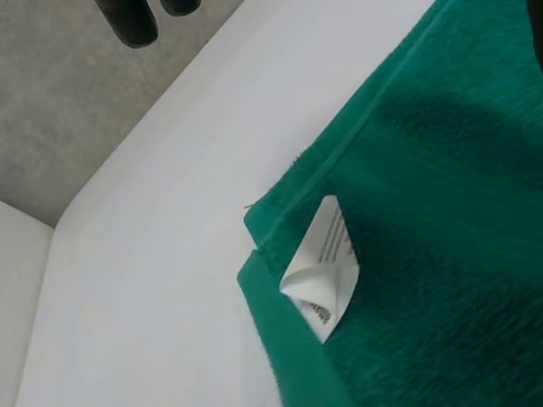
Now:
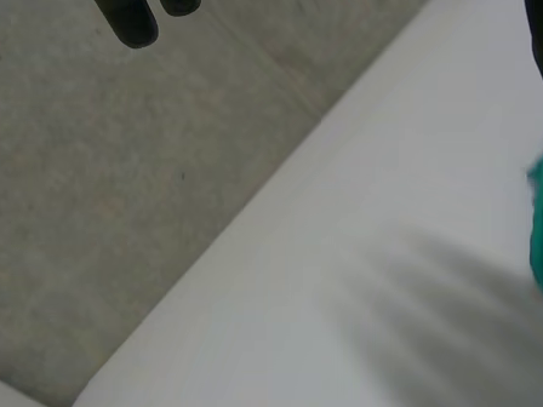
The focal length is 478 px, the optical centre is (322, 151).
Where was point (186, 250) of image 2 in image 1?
[166, 63]
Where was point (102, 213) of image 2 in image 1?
[70, 17]
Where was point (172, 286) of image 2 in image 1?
[154, 102]
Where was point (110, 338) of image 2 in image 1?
[93, 154]
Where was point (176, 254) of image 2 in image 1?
[156, 68]
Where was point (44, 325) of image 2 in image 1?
[19, 137]
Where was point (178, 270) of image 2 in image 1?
[160, 85]
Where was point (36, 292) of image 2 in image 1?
[7, 102]
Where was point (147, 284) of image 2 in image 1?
[127, 98]
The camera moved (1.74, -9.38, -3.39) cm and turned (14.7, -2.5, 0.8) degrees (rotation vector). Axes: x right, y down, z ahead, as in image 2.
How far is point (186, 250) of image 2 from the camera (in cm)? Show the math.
Same point in image 1: (166, 63)
Lens distortion: small
Without the rotation = (166, 63) rotated by (-14.7, 2.5, -0.8) degrees = (190, 189)
Parallax in y = 189 - 250 = -61 px
Pixels from centre = 189 - 151 = 38 px
Depth = (focal length * move down - pixels from centre * move ahead) / parallax = (478 * (-9.38) - 38 * (-3.39)) / (-61) = (-4483.64 - (-128.82)) / (-61) = -4354.82 / (-61) = 71.4 cm
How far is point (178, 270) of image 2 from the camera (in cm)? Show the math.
Same point in image 1: (160, 85)
Lens distortion: small
Without the rotation = (160, 85) rotated by (-14.7, 2.5, -0.8) degrees = (183, 210)
Parallax in y = 210 - 270 = -60 px
Pixels from centre = 210 - 151 = 59 px
Depth = (focal length * move down - pixels from centre * move ahead) / parallax = (478 * (-9.38) - 59 * (-3.39)) / (-60) = (-4483.64 - (-200.01)) / (-60) = -4283.63 / (-60) = 71.4 cm
